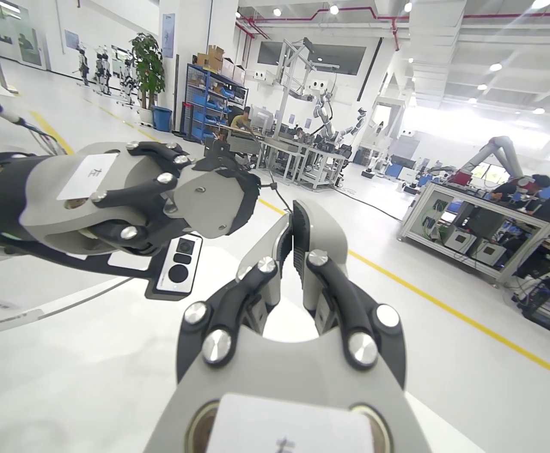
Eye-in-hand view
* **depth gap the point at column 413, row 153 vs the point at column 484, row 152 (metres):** 3.1
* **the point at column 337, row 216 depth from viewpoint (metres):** 3.0
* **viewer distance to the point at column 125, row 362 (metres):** 0.3
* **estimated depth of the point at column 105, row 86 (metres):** 4.9
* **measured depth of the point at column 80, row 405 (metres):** 0.2
